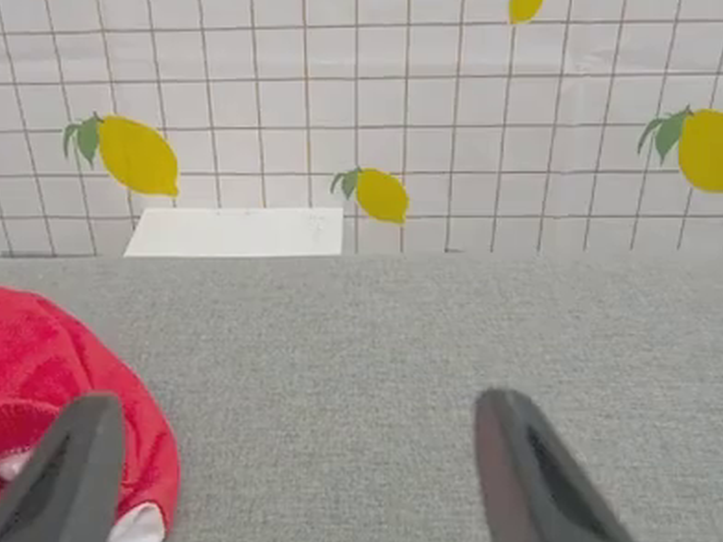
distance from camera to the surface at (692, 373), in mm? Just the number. 354
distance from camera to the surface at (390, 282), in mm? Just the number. 427
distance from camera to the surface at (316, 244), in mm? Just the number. 916
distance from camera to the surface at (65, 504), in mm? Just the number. 89
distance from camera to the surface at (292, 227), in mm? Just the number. 940
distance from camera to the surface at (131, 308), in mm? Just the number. 403
